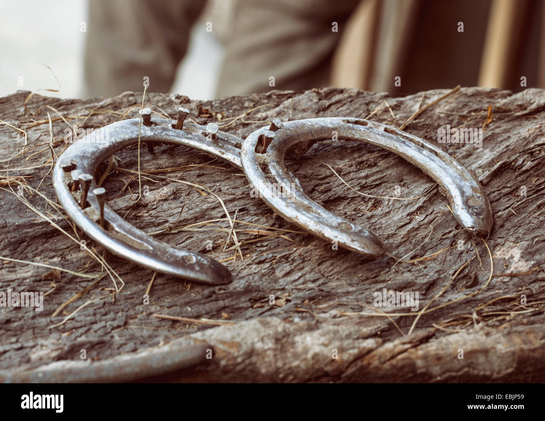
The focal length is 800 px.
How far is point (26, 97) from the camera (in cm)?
52.4
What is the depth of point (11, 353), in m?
0.37
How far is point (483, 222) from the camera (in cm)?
43.1
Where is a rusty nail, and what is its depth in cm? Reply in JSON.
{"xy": [101, 201], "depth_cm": 39.3}
